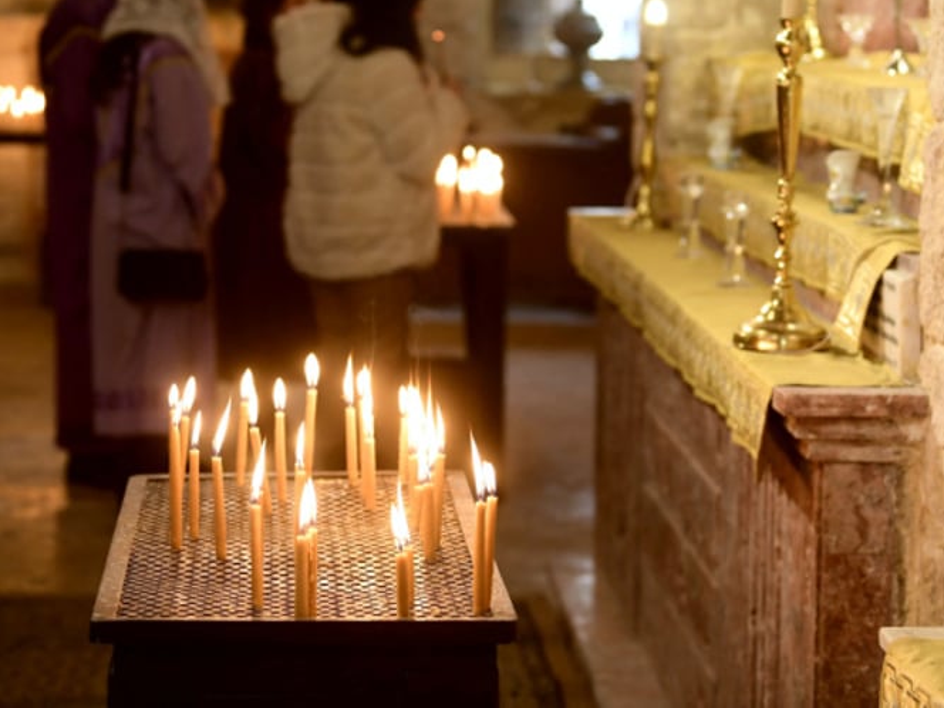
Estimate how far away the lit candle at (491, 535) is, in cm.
295.1
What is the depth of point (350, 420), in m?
3.623
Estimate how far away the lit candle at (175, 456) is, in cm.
335.5
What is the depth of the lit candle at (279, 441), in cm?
348.2
